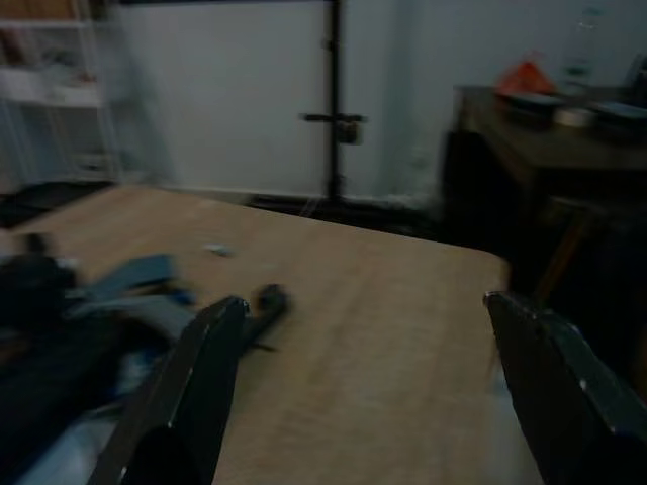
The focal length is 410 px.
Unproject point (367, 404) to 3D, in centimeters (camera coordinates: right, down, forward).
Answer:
(3.1, 12.7, 32.0)

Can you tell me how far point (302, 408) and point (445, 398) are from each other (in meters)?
0.113

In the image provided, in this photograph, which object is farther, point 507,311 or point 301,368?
point 301,368

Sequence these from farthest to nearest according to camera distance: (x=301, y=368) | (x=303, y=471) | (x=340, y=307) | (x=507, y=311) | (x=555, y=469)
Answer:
(x=340, y=307) > (x=301, y=368) > (x=303, y=471) > (x=507, y=311) > (x=555, y=469)

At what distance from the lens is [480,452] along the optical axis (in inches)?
11.24

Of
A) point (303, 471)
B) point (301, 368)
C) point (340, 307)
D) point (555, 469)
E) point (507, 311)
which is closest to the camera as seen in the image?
point (555, 469)

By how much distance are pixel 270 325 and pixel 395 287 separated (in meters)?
0.150

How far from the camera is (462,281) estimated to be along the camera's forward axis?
0.467 m

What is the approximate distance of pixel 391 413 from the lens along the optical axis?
12.30 inches

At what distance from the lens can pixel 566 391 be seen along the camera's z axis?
0.238ft

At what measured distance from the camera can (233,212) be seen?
2.066ft

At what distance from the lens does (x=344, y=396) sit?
32.6cm

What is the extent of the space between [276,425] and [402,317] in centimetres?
16.9

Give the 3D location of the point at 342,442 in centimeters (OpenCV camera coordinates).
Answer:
(1.0, 14.2, 29.1)

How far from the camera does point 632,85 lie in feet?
3.903

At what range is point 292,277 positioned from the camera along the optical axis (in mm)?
471

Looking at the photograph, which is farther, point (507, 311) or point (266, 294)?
point (266, 294)

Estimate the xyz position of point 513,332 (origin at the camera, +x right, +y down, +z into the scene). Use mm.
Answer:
(42, 21, 94)

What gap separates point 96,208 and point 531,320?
0.722m

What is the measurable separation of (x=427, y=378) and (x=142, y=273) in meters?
0.292

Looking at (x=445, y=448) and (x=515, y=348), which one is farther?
(x=445, y=448)

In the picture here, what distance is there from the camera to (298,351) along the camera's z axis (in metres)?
0.368

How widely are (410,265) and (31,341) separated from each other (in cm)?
38.0
